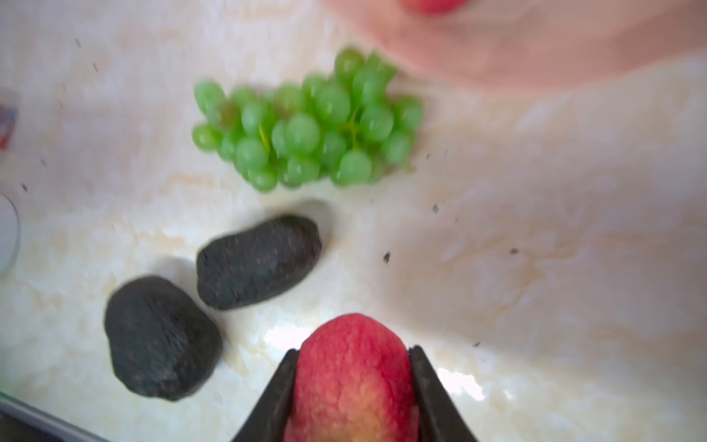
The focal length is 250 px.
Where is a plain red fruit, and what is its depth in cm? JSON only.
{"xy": [354, 393], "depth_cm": 7.0}
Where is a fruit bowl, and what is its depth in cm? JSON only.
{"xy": [526, 46], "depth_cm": 14.9}
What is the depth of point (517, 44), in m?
0.152
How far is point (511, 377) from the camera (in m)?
0.152
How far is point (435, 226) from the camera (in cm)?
16.9
